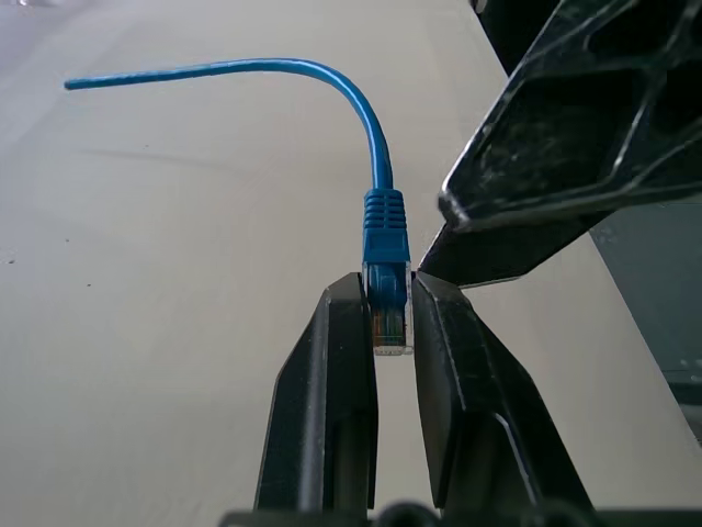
How far into the scene is the spot at x=426, y=283, counting from the camera? Give it in cm. Roughly is fine. Answer: Roughly 9 centimetres
I'd like to know which is nearer the camera: the spot at x=595, y=306 or the spot at x=372, y=275. Answer: The spot at x=372, y=275
Based on this photo, what's the distance between the spot at x=372, y=275 and the spot at x=595, y=306? Give it in cm. Roughly is fine. Answer: Roughly 14 centimetres
Checking: how far is the spot at x=135, y=473 from my camera right now? Give it in cm. Roughly is fine. Answer: Roughly 14 centimetres
Checking: how far is the spot at x=440, y=363 from my camera right now? Give it in cm. Roughly is fine. Answer: Roughly 7 centimetres
